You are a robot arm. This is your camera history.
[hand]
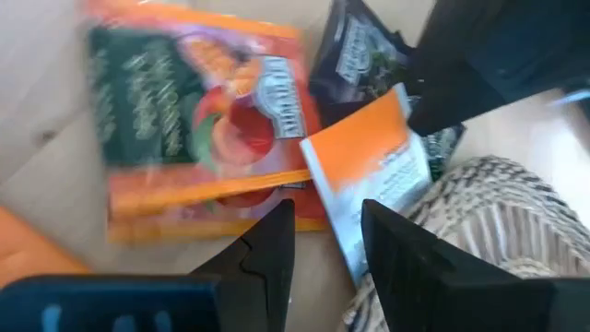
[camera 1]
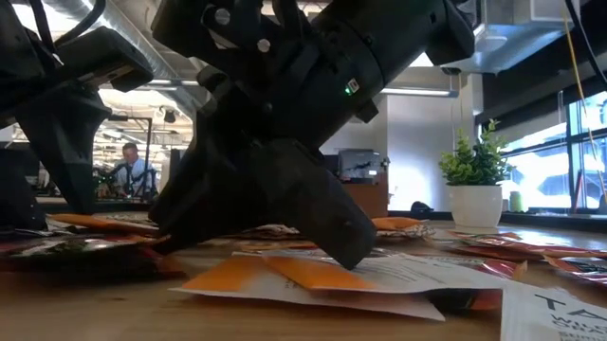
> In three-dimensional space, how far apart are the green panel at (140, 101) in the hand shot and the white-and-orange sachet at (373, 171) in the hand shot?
8.6cm.
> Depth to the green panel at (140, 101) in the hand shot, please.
8.5cm.
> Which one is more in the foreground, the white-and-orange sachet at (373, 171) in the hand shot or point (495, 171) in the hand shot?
The white-and-orange sachet at (373, 171) in the hand shot.
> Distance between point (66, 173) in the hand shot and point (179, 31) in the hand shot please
5.4cm.
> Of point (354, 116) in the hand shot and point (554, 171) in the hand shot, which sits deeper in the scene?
Point (554, 171) in the hand shot.
